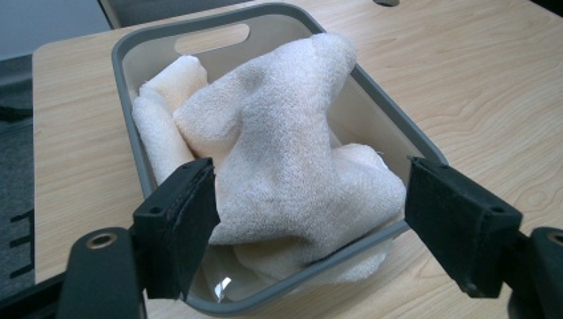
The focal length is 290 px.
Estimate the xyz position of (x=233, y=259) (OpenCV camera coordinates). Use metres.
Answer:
(-0.039, 0.081, 0.233)

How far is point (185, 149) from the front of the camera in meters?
0.212

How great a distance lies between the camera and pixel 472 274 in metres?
0.071

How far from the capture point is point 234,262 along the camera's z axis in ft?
0.762

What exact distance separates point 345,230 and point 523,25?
0.556 meters

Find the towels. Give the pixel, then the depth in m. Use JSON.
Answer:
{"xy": [286, 153], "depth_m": 0.140}

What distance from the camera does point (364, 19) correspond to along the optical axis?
0.468m

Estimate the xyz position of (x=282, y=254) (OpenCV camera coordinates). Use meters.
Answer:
(0.000, 0.055, 0.169)

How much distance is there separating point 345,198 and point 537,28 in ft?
1.847

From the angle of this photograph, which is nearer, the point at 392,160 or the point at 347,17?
the point at 392,160

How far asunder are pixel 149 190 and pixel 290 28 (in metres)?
0.237

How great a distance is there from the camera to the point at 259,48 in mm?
337

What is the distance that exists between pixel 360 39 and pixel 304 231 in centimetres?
38.3

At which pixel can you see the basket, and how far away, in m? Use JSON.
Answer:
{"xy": [125, 85], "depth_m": 0.236}

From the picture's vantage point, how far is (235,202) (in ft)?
0.502

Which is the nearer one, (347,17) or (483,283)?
(483,283)

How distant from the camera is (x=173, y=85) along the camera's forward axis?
0.930 ft

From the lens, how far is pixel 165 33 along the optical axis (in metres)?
0.285

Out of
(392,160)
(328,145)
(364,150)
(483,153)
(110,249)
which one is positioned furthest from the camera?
(483,153)
